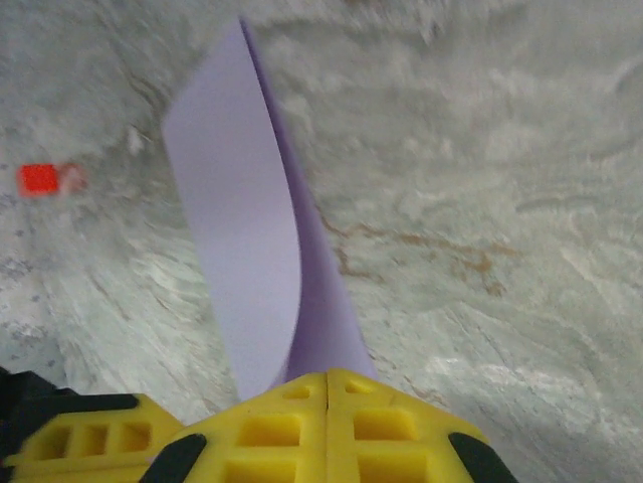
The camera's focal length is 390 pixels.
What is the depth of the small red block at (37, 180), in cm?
42.8
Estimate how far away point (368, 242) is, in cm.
13.3
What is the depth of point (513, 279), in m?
0.101
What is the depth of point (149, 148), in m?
0.247
